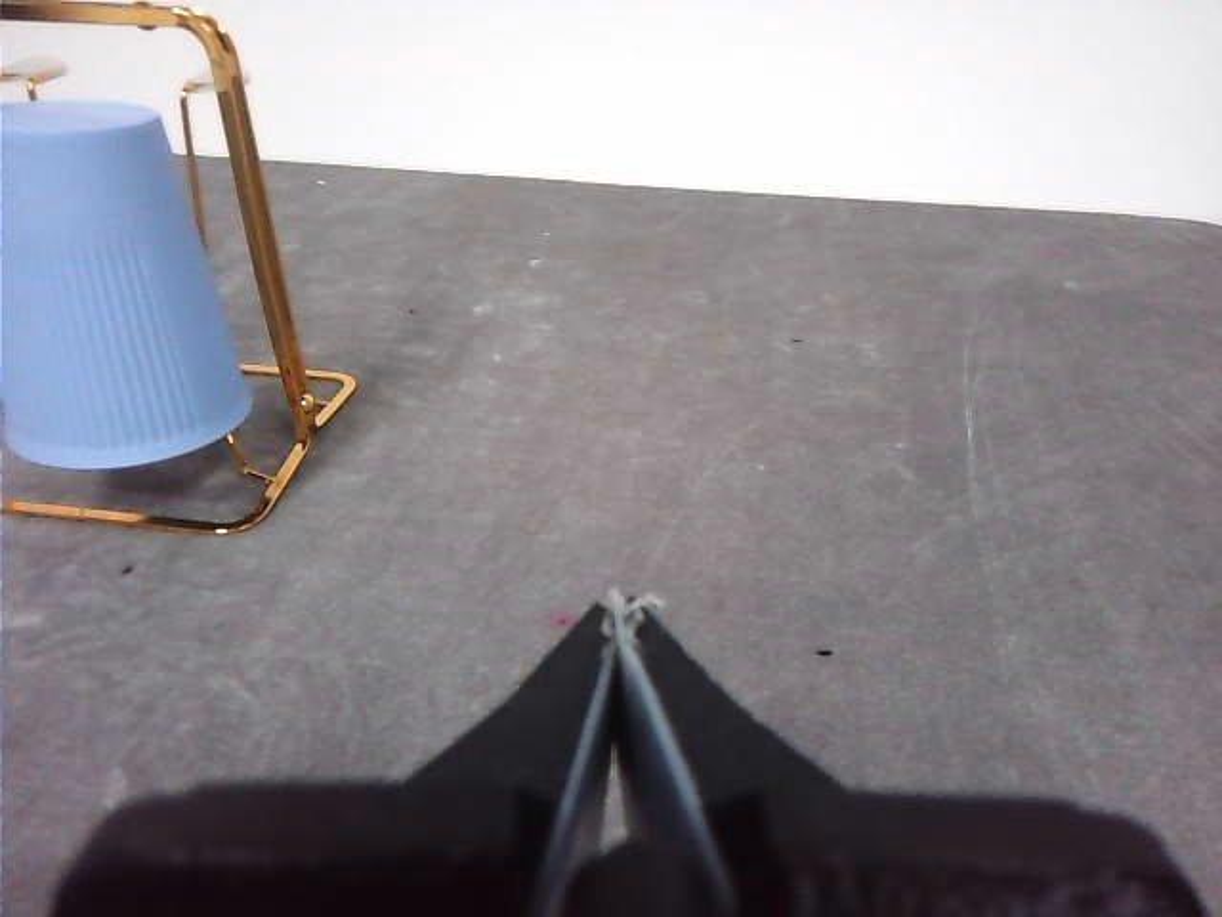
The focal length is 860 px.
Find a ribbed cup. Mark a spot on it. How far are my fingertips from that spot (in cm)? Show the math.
Where the fingertips would meet: pixel (625, 622), depth ≈ 13.4 cm
Ribbed cup: pixel (121, 358), depth ≈ 28.0 cm
Forward = object depth - fingertip depth = 28.0 - 13.4 = 14.6 cm
Right of the fingertips ≈ -16.3 cm
Down from the fingertips ≈ -5.8 cm
Distance = sqrt(forward^2 + right^2 + down^2) = sqrt(14.6^2 + (-16.3)^2 + (-5.8)^2) = 22.6 cm
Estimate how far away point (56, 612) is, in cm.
29.0
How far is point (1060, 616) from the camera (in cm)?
30.8
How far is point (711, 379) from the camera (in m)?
0.45
